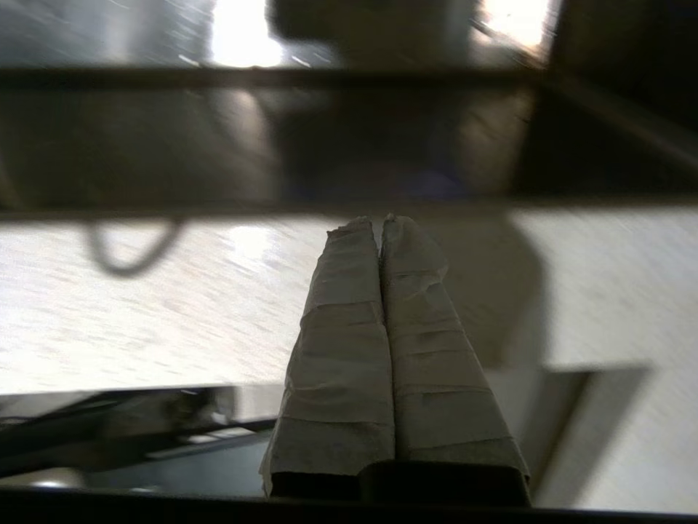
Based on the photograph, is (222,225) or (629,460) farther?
(629,460)

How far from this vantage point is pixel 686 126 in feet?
0.869

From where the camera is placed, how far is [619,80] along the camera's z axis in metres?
0.320

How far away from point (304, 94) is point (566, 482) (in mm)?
345

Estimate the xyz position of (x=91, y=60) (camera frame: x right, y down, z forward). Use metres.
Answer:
(-0.197, -0.154, 0.346)

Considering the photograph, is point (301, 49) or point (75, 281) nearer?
point (75, 281)

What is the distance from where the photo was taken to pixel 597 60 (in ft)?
1.117

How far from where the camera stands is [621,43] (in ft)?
1.043

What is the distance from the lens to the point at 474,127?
1.085ft

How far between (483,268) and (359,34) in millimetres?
231

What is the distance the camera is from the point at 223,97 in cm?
34.6

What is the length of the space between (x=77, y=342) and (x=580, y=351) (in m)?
0.256

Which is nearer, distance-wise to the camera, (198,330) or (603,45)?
(198,330)

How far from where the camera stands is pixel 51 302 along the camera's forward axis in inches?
7.89

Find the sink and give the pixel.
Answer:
[225, 146]

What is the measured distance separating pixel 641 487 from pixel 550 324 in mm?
181

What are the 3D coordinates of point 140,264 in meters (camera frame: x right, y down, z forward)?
(-0.090, 0.001, 0.196)

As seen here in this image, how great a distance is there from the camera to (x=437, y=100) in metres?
0.361
